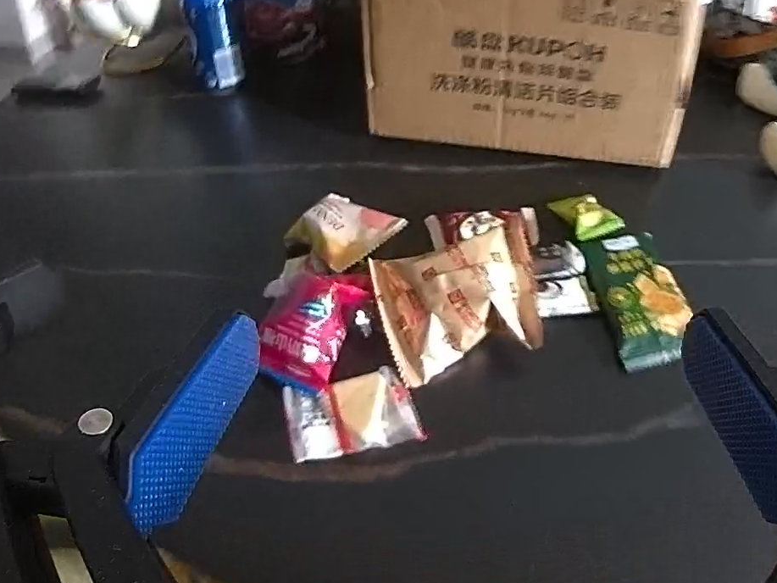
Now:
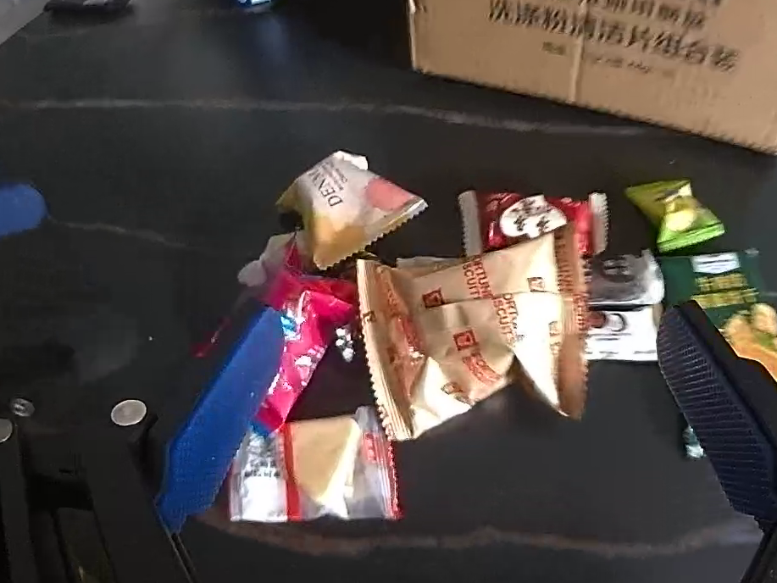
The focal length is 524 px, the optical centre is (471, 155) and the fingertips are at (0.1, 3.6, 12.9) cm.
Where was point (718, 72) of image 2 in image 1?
[606, 112]
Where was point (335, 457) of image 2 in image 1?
[370, 402]
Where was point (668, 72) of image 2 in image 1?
[569, 116]
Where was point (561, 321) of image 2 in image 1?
[517, 282]
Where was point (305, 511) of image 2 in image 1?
[355, 446]
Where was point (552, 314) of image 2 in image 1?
[510, 277]
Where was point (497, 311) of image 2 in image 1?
[474, 275]
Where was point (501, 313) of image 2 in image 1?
[477, 276]
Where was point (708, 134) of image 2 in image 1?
[605, 159]
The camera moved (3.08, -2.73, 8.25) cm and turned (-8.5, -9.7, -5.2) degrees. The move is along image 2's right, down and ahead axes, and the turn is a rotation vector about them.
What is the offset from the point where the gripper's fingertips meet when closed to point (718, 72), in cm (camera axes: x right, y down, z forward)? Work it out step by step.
Match in image 1: (606, 112)
Lens distortion: too large to triangulate
Depth by eye ≈ 24.5 cm
Right of the camera ≈ 12.7 cm
Down from the camera ≈ -4.3 cm
From the fingertips = (right, down, depth) - fingertips = (12.7, -4.3, 24.5) - (0.1, 3.6, 12.9) = (12.6, -7.9, 11.6) cm
Between the fingers? no
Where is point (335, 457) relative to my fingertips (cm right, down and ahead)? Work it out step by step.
Match in image 1: (370, 402)
Lens distortion: too large to triangulate
Depth by eye ≈ 15.2 cm
Right of the camera ≈ -4.6 cm
Down from the camera ≈ 10.2 cm
From the fingertips = (right, down, depth) - fingertips = (-4.6, 10.2, 15.2) - (0.1, 3.6, 12.9) = (-4.7, 6.6, 2.3) cm
Between the fingers? no
